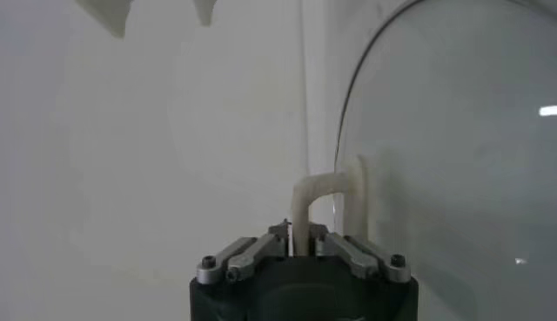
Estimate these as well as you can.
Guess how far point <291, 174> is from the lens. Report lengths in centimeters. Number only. 53.5
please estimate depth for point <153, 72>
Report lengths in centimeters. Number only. 49.6
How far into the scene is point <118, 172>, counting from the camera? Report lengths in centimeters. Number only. 49.7
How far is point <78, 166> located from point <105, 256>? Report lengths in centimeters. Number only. 16.3
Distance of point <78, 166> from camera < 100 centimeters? yes
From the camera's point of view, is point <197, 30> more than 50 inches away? no
